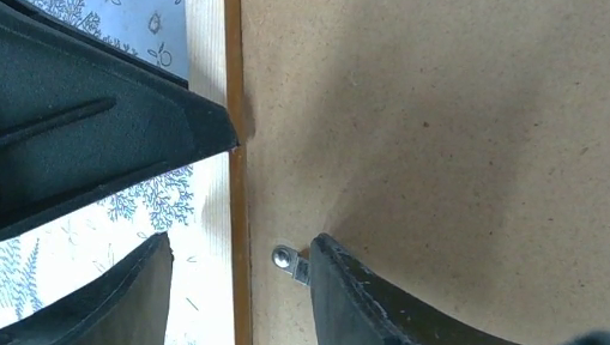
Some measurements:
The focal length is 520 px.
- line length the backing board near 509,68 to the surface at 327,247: 6.2 centimeters
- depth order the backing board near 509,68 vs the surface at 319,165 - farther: the surface at 319,165
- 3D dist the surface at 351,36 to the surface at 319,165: 3.9 centimeters
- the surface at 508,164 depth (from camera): 13.5 centimeters
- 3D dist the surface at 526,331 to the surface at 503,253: 2.1 centimeters
